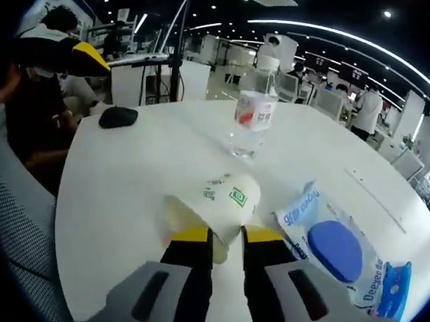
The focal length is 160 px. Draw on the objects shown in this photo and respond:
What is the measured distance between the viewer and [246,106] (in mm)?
220

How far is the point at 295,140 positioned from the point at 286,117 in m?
0.195

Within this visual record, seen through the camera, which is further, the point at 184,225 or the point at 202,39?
the point at 202,39

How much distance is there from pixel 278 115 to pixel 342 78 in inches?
113.70

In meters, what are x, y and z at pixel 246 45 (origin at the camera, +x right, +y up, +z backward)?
(0.982, 3.874, -4.214)

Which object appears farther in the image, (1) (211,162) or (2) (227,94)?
(2) (227,94)

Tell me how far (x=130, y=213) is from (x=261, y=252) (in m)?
0.151

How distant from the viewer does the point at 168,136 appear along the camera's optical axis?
0.299 metres

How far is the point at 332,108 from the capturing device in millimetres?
1613

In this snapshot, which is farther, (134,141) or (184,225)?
(134,141)

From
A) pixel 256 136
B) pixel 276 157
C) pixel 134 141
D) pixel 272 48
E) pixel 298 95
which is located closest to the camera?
pixel 256 136

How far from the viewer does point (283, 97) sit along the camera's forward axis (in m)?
2.501

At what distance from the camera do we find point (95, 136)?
0.261 metres

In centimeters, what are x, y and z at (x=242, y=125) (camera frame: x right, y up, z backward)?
(4.2, 5.4, -23.5)

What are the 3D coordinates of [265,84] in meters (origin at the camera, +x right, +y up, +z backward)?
(0.072, 0.110, -0.201)

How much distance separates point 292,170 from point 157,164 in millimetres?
239

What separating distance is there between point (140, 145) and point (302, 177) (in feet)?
0.985

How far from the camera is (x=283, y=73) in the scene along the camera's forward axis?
2.359 metres

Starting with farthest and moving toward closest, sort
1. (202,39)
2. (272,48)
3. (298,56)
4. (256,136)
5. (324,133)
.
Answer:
(202,39) > (298,56) > (272,48) > (324,133) > (256,136)

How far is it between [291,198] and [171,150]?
0.210 metres

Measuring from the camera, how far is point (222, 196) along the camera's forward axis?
0.417 ft

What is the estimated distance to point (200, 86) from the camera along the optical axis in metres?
1.835

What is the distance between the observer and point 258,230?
0.096m
